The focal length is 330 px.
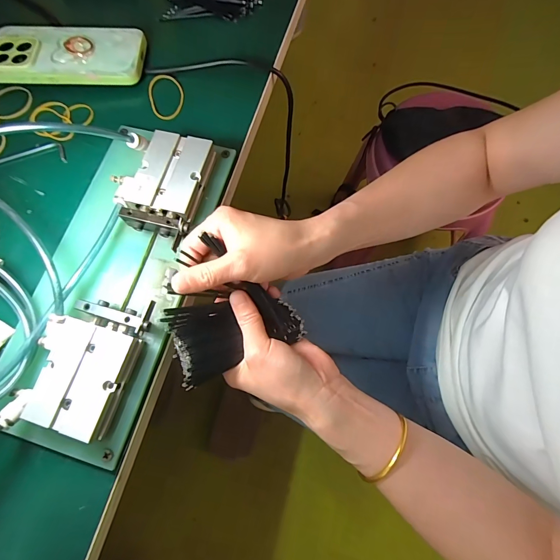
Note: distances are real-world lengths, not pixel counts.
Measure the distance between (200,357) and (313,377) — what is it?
8.6 cm

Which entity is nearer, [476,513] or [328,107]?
[476,513]

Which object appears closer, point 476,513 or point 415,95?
point 476,513

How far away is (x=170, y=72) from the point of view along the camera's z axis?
346 mm

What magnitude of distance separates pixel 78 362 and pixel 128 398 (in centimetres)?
4.4

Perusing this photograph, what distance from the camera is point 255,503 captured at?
2.831 feet

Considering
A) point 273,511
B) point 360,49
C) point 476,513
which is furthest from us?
point 360,49

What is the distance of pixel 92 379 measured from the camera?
227 mm

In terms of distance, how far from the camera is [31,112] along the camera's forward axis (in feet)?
1.105

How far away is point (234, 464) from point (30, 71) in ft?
2.969

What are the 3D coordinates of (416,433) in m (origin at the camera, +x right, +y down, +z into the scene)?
(0.107, 0.121, 0.258)

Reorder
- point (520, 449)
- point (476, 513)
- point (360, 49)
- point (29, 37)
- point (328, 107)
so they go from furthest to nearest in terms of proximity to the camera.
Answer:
1. point (360, 49)
2. point (328, 107)
3. point (29, 37)
4. point (520, 449)
5. point (476, 513)

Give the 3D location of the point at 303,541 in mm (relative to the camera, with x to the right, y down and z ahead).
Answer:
(59, 677, 842)

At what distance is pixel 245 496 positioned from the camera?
86.4 cm

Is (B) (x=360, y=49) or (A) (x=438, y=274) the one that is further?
(B) (x=360, y=49)

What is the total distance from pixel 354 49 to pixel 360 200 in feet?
5.809

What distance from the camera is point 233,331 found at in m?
0.259

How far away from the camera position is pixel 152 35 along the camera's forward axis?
1.205 ft

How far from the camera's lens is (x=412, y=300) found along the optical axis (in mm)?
486

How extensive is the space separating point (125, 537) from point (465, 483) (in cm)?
92.2

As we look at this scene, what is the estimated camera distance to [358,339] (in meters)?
0.526

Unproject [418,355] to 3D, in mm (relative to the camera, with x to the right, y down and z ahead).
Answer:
(178, 97, 425)

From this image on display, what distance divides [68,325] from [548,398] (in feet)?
1.081
